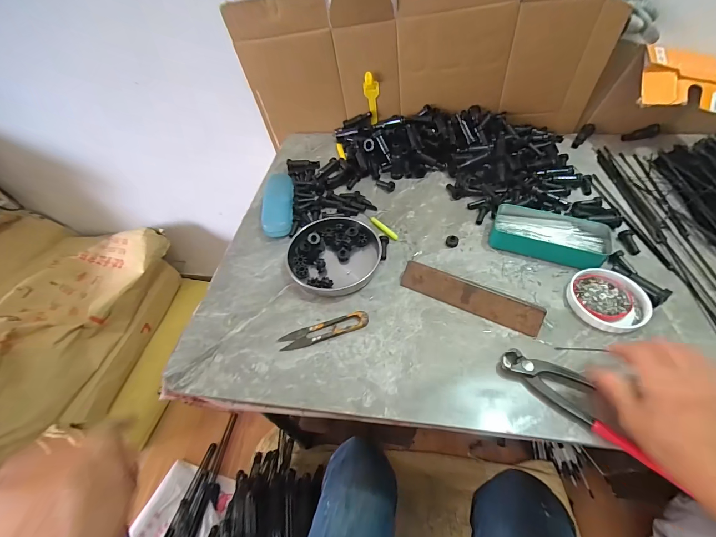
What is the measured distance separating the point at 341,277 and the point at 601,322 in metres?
0.340

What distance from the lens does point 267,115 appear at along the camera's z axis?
75.0 cm

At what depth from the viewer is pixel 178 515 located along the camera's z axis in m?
0.932

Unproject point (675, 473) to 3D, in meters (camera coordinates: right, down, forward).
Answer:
(0.264, 0.170, 0.257)

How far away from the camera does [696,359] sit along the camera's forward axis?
28.1cm

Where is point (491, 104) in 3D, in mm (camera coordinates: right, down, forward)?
(285, -350, 661)

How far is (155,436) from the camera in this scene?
1.098 meters

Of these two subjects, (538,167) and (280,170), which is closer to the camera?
(538,167)

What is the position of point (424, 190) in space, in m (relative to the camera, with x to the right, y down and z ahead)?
(0.126, -0.148, 0.586)

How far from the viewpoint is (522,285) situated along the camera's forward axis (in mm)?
435

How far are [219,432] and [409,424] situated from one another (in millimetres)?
990

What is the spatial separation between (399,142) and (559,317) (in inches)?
16.42

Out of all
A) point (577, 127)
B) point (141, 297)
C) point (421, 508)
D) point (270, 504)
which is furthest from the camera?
point (141, 297)

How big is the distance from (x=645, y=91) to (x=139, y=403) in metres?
1.548

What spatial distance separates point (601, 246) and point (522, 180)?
0.609 feet

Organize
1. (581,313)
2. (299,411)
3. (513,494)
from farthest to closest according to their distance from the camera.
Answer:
(513,494) > (581,313) > (299,411)

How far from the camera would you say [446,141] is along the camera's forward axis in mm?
613

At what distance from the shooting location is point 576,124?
0.662m

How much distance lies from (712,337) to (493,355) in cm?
26.5

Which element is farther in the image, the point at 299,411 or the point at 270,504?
the point at 270,504

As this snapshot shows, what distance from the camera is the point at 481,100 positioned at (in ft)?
2.157

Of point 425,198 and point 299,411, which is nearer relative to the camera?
point 299,411

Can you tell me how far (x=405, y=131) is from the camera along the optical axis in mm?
633
